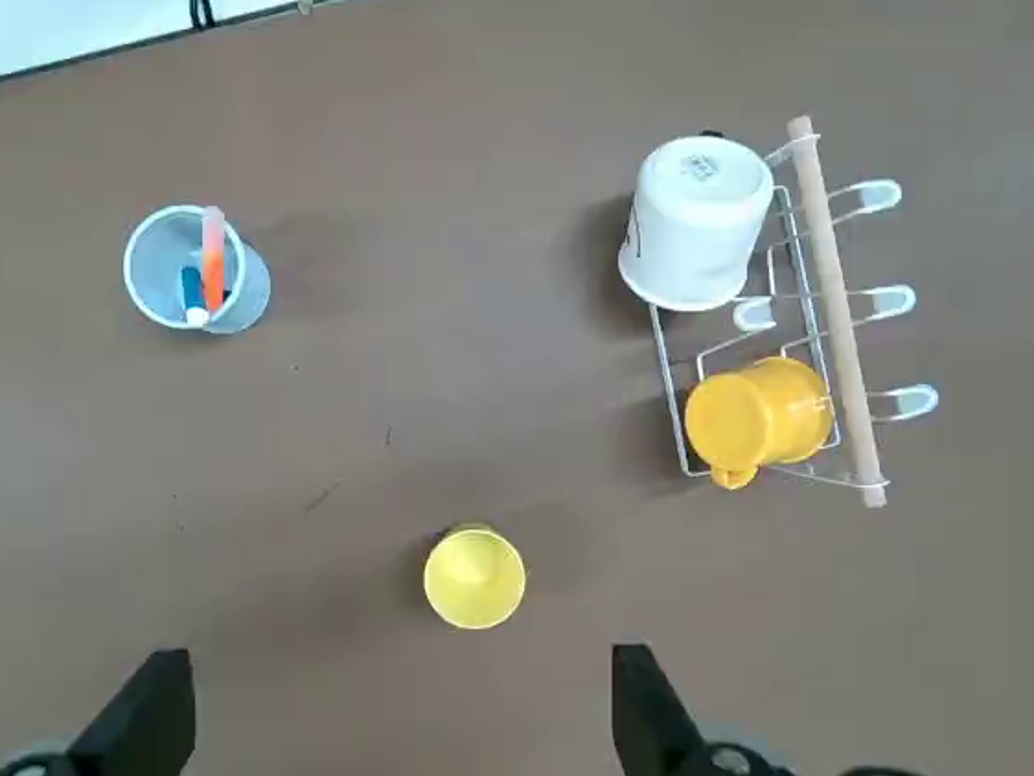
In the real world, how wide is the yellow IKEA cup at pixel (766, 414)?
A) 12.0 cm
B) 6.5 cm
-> B
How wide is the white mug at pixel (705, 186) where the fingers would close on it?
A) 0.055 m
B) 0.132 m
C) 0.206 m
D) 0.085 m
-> D
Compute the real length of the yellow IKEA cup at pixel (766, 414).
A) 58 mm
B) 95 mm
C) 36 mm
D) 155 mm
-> B
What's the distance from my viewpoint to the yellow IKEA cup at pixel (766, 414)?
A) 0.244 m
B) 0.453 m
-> B
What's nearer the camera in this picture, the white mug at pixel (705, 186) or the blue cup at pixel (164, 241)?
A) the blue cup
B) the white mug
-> B
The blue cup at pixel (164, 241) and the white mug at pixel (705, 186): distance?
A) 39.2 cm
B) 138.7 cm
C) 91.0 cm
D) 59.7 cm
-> A
